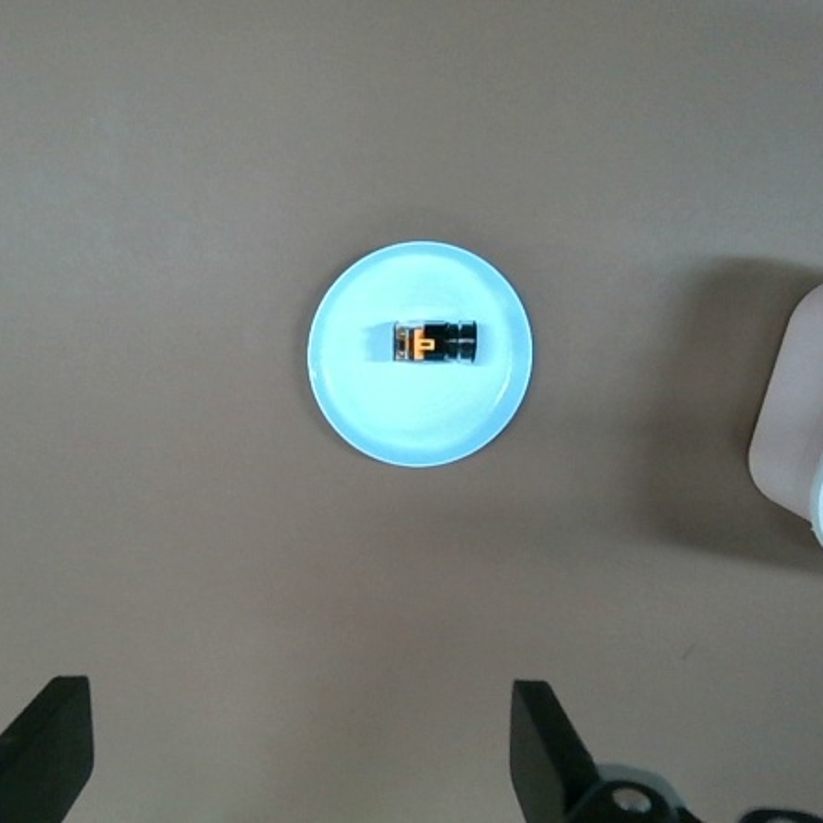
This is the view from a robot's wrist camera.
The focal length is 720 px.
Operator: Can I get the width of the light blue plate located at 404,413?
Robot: About 18.7 centimetres
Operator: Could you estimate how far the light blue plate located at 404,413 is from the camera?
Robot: About 61.6 centimetres
